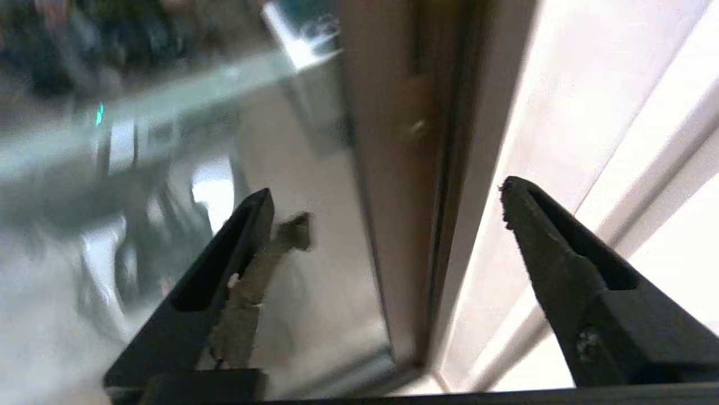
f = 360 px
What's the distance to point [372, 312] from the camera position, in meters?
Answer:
1.157 m
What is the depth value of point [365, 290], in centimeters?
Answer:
118.8 cm
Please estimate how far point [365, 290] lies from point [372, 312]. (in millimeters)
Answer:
73 mm
